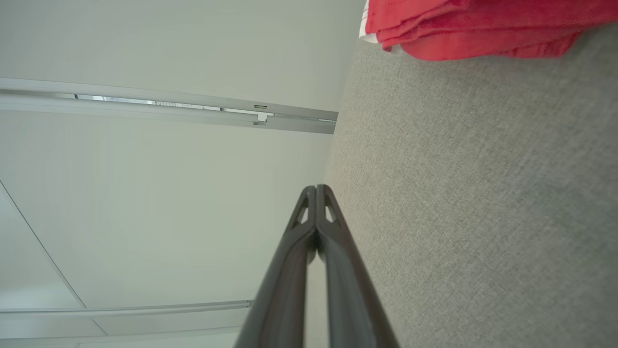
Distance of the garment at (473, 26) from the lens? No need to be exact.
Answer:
Around 10 centimetres
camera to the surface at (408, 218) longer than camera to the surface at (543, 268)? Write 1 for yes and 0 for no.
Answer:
1
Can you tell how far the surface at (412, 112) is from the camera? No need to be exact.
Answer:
Around 20 centimetres
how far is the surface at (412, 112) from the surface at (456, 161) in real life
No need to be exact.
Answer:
Around 6 centimetres
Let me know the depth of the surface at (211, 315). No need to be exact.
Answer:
Around 110 centimetres
